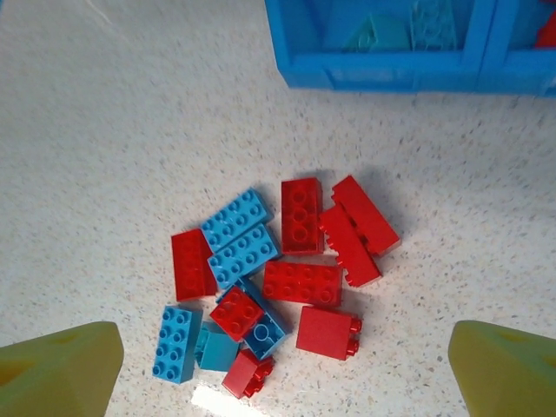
Q: What is the vertical displacement of the light blue brick near <175, 360> from the gripper axis in the tool frame?
A: 179 mm down.
Q: How far the fingers are from the small red rectangular plastic brick near <300, 282>?
A: Around 186 mm.
Q: Along the gripper's axis, how far is the red lego near <327, 334> ahead of the jaws?
A: Around 117 mm.
Q: left/right distance from the fingertips to the light blue brick near <175, 360>
A: 95 mm left.
Q: Am I to the right of the red lego near <327, 334>, meaning I should slide left? Return a boolean.
A: False
Q: if the hand moves 60 mm straight ahead, does it still fall short of the light blue brick near <175, 360>
Return a boolean.
A: True
